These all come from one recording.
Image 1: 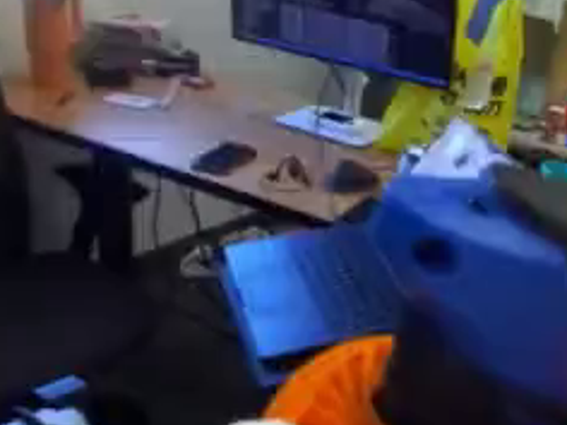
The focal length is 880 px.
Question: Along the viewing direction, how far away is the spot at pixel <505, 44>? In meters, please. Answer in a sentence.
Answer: The image puts the spot at pixel <505, 44> at a depth of 1.98 metres.

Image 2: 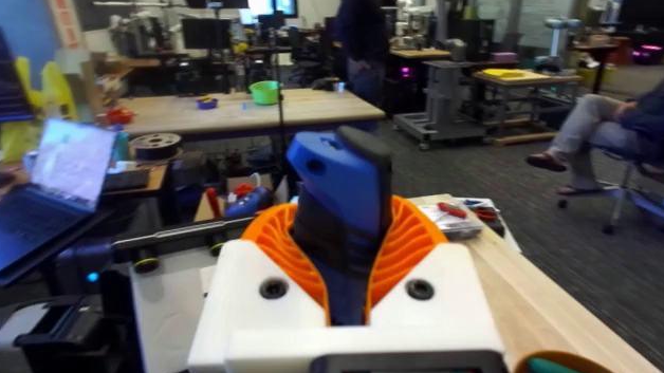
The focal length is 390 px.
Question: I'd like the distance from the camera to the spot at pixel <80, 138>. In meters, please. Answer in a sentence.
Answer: Looking through the camera, the spot at pixel <80, 138> is about 1.04 metres away.

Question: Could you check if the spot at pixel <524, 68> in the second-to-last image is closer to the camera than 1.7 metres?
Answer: nope

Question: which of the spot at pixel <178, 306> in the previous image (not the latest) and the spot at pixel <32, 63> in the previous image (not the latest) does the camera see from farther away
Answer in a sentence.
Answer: Between the spot at pixel <32, 63> in the previous image (not the latest) and the spot at pixel <178, 306> in the previous image (not the latest), the one that lies farther from the camera is the spot at pixel <178, 306> in the previous image (not the latest).

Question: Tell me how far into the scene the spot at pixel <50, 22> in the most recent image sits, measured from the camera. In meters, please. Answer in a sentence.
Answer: The camera is separated from the spot at pixel <50, 22> in the most recent image by 2.91 metres.

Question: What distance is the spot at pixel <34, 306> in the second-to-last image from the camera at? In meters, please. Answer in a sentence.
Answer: The spot at pixel <34, 306> in the second-to-last image is at a depth of 1.95 metres.

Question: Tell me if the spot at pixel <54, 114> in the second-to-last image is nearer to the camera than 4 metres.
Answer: yep

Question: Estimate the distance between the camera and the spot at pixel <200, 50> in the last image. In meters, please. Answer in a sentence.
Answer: Measured from the camera, the spot at pixel <200, 50> in the last image is 5.21 metres away.

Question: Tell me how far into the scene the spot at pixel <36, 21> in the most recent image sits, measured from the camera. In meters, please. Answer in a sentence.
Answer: The distance between the lens and the spot at pixel <36, 21> in the most recent image is 2.76 metres.

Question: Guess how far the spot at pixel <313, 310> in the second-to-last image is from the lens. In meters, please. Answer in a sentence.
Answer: Seen from the camera, the spot at pixel <313, 310> in the second-to-last image lies at a depth of 1.15 metres.

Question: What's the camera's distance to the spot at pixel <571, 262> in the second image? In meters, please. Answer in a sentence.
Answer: The spot at pixel <571, 262> in the second image has a depth from the camera of 2.08 metres.

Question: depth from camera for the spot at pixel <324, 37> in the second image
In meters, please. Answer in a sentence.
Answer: The distance between the lens and the spot at pixel <324, 37> in the second image is 6.02 metres.

